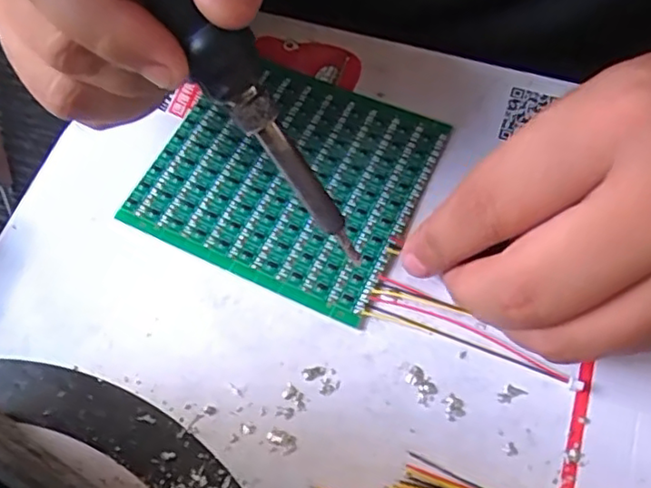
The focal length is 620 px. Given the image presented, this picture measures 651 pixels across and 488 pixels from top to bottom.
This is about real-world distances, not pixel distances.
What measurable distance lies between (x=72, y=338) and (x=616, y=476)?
0.181 meters

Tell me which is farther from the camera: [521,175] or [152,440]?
[152,440]

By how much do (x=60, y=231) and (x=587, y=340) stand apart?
0.183 m

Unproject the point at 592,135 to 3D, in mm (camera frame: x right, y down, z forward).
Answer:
(65, -27, 156)

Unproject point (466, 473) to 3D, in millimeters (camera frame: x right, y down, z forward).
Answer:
(43, 71, 193)

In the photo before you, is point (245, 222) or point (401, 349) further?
point (245, 222)

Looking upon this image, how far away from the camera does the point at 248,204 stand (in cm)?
23.7

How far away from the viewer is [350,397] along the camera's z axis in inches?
8.04

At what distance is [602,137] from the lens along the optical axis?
155 millimetres

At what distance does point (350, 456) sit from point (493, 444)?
45mm

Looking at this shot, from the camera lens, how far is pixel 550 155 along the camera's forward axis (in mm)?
161

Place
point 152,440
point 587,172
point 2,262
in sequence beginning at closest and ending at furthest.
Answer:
point 587,172
point 152,440
point 2,262

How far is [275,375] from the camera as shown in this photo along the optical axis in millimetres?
207

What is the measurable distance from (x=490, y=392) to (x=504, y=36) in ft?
0.639

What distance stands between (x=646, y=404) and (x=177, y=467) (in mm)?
149

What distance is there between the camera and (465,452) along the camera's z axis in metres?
0.196

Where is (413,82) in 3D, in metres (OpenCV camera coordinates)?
(0.037, -0.068, 0.265)

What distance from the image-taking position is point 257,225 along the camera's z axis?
232mm

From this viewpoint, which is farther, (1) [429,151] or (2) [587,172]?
(1) [429,151]

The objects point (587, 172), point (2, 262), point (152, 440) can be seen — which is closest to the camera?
point (587, 172)

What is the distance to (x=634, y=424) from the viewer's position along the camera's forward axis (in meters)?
0.198

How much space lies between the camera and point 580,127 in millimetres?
158

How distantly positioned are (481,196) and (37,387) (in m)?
0.157
